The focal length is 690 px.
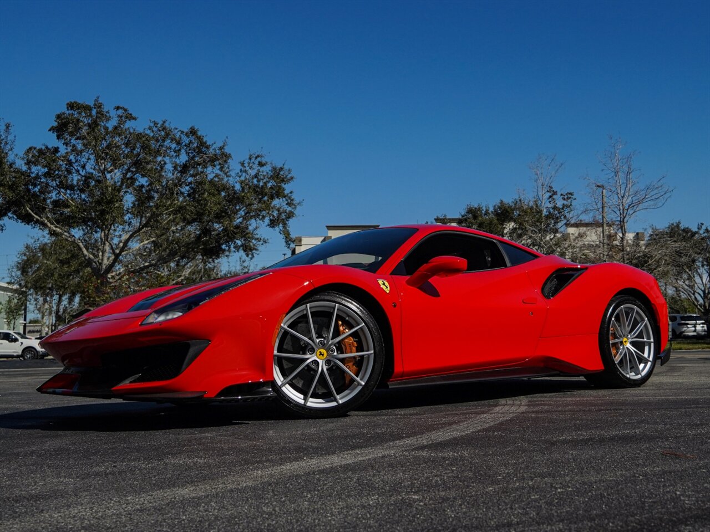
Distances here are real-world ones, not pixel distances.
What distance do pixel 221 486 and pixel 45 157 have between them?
85.1 feet

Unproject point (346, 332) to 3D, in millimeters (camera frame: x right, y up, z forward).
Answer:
(-49, -376, 3926)

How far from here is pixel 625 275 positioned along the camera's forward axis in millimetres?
5617

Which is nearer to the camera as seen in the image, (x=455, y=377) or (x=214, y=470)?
(x=214, y=470)

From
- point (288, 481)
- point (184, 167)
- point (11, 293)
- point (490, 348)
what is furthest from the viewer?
point (11, 293)

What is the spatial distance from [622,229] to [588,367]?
21.2 meters

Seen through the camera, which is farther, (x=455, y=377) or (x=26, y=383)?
(x=26, y=383)

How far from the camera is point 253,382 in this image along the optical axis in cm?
356

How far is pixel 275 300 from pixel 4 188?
24222mm

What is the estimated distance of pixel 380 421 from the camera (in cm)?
363

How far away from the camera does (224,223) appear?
1038 inches

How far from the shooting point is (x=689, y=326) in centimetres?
3772

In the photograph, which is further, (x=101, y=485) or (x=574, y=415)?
(x=574, y=415)

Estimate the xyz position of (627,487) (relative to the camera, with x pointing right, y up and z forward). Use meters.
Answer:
(0.83, -0.68, 2.12)

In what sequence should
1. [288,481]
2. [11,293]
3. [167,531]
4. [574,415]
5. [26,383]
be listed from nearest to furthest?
[167,531], [288,481], [574,415], [26,383], [11,293]

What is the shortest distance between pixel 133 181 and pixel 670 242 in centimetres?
1985

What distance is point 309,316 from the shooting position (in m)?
3.81

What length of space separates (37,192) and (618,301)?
24.5 metres

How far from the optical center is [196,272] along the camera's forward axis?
159 feet

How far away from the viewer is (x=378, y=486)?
2162mm

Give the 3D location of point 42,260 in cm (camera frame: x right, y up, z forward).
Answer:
(-2194, 37, 4859)

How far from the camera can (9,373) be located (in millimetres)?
12031

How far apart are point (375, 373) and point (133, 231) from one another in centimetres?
2401
